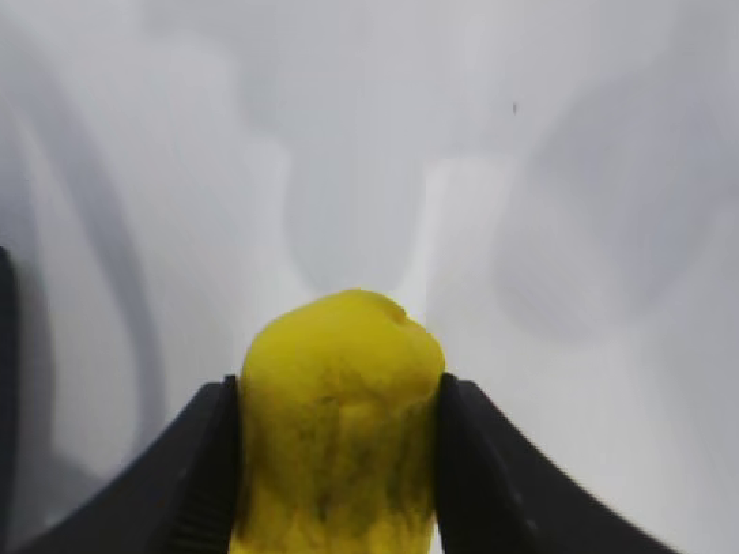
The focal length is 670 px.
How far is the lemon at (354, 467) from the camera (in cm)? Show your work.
True span ≈ 3.2 cm
Edges: (242, 458), (431, 474)
Span in pixels = √((431 − 242)² + (474 − 458)²) = 190 px
Distance from the camera = focal length × true span / span in pixels = 670 × 3.2 / 190 = 11.3 cm
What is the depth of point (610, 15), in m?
0.21
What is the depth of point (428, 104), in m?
0.22
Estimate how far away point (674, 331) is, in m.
0.21
